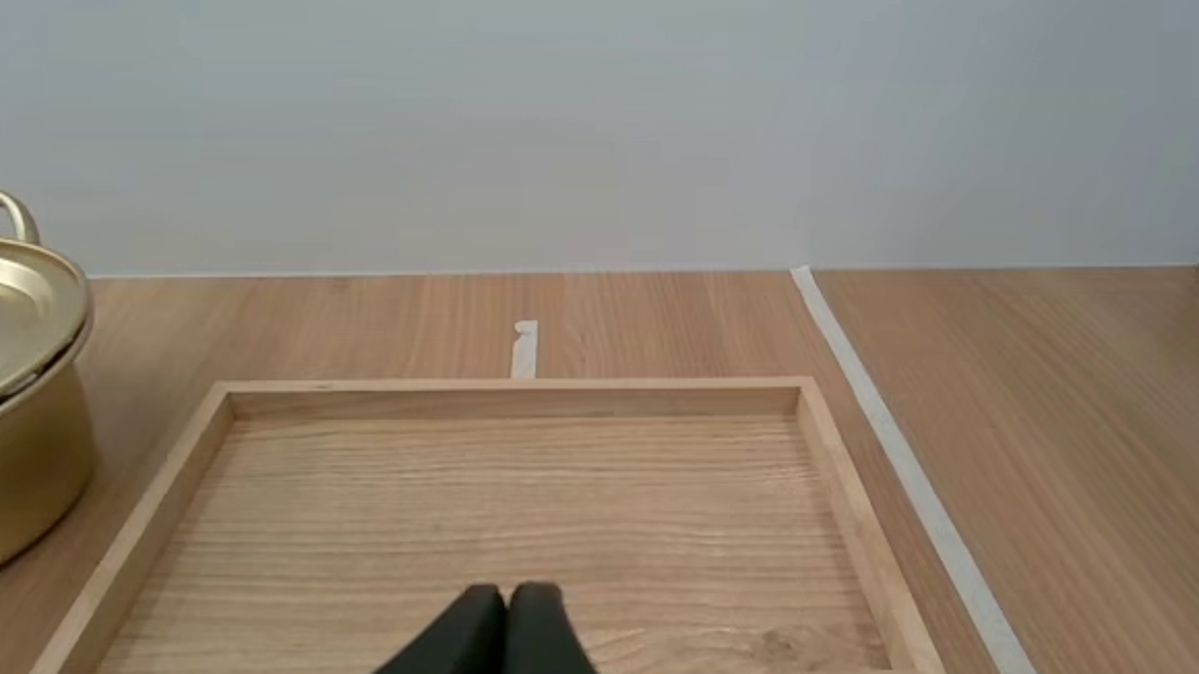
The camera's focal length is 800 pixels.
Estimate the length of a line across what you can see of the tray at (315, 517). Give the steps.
True span ≈ 25.9 cm
Edges: (93, 573), (893, 558)
Apparent span = sqrt((893 - 93)^2 + (573 - 558)^2) = 800 px
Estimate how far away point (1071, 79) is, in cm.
43.0
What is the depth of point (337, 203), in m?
0.45
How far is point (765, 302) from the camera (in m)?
0.46
